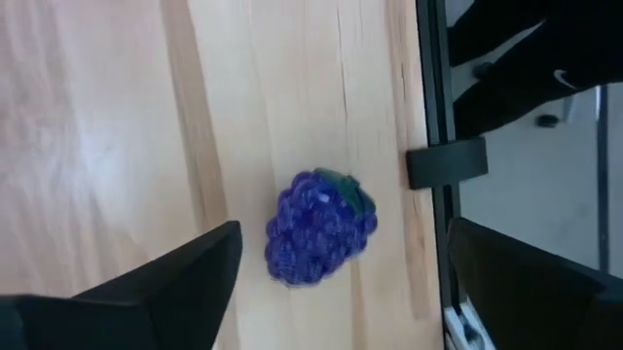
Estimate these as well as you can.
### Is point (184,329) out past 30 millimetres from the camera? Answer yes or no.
Yes.

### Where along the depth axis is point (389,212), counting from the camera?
194 millimetres.

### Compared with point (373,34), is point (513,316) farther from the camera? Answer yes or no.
No.

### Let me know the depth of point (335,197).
138 millimetres.

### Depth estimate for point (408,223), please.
199 millimetres.

